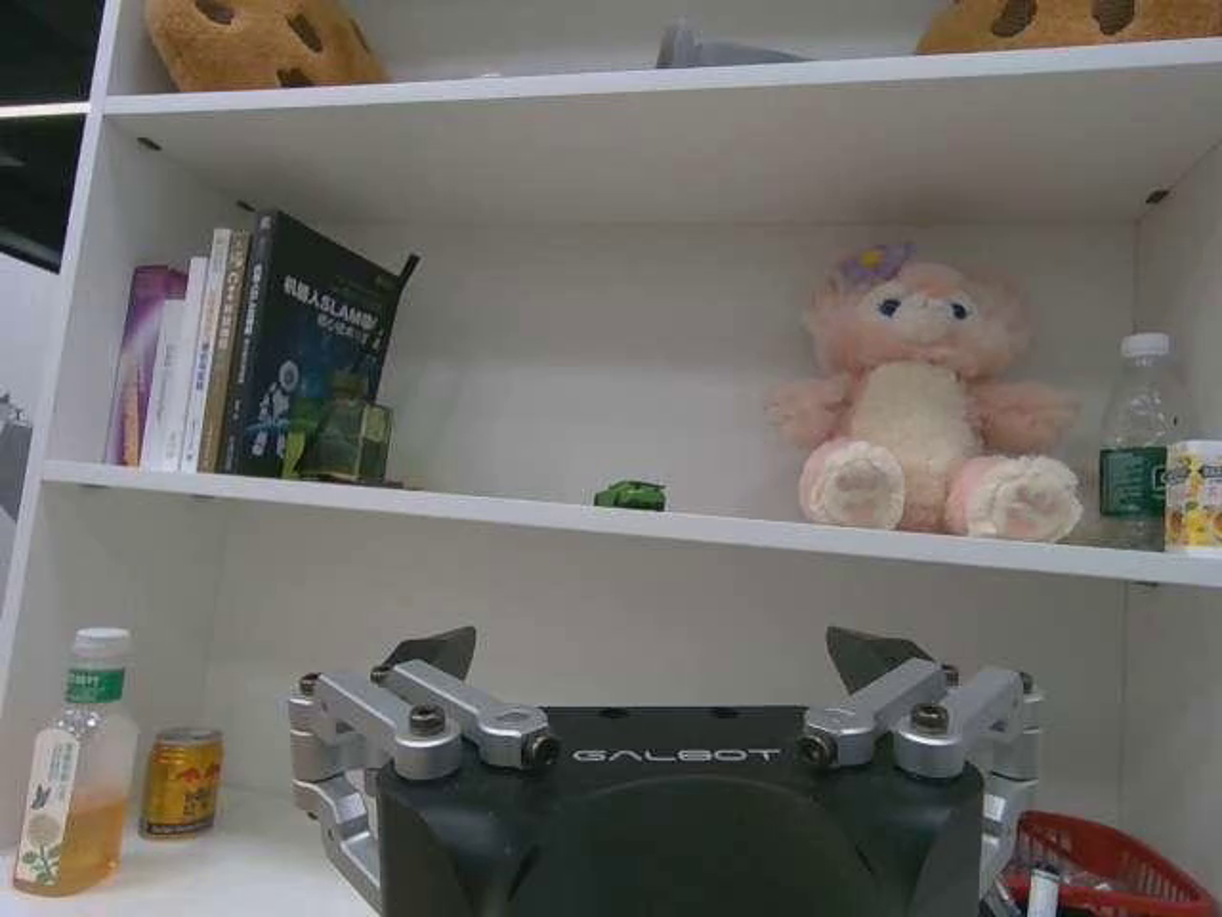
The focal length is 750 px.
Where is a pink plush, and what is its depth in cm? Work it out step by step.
Pixel: (909, 425)
Edge pixels: (812, 380), (1071, 400)
Size in the image = sqrt((1071 - 812)^2 + (400 - 380)^2) = 260 px
True size: about 20.4 cm
Depth = focal length * true size / size in the image = 750 * 20.4 / 260 = 58.8 cm
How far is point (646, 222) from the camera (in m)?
0.816
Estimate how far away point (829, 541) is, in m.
0.514
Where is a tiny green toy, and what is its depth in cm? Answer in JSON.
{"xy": [631, 495], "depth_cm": 57.3}
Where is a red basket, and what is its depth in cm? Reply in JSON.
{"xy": [1066, 841], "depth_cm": 65.6}
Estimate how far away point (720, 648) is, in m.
0.756
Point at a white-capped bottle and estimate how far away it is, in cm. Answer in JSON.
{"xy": [79, 793], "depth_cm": 60.4}
